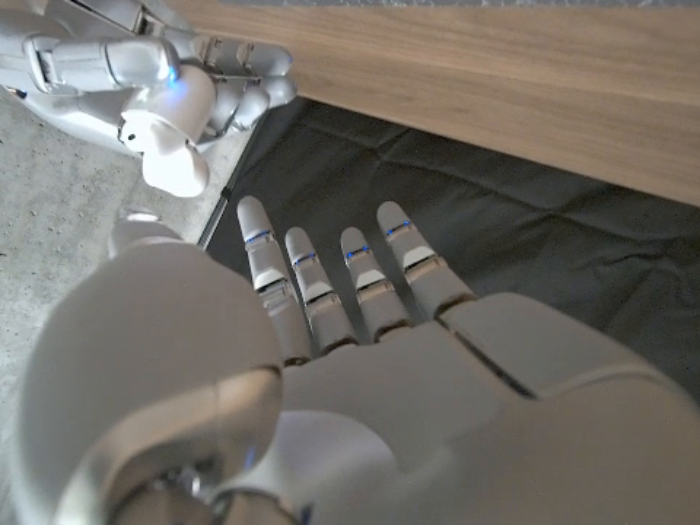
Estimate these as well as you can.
how far is it the spot at (549, 140) to the spot at (177, 75)
Answer in millimetres. No need to be exact. 430
Which of the two, the spot at (177, 75) or the spot at (535, 257), is further from the camera? spot at (535, 257)
Along the viewing direction, how far away is the spot at (486, 158)? Answer in millimetres. No need to be exact. 525
Any idea how far the spot at (535, 257) is from the spot at (538, 26)? Answer in millimetres. No need to be exact. 279
Measure how far the spot at (591, 248) and the spot at (613, 199) are from each other. Answer in millimetres. No need to be exact. 60
Depth reading at the spot at (613, 199)? Answer in millimetres. No need to be exact. 455
Is the distance from the camera to the spot at (538, 26) smaller than the distance from the camera to the spot at (549, 140)? yes
Along the viewing direction, how far away is the spot at (591, 248)? Answer in millimetres. No need to be exact. 458
